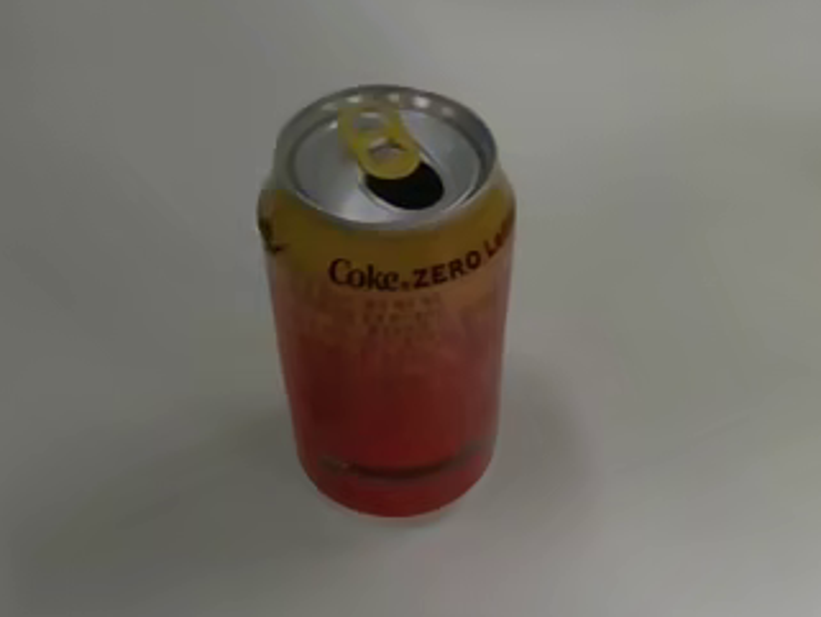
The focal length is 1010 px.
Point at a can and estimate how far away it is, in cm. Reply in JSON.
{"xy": [384, 249], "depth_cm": 23.5}
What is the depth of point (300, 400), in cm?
29.0
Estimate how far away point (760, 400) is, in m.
0.377
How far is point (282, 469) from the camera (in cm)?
32.6
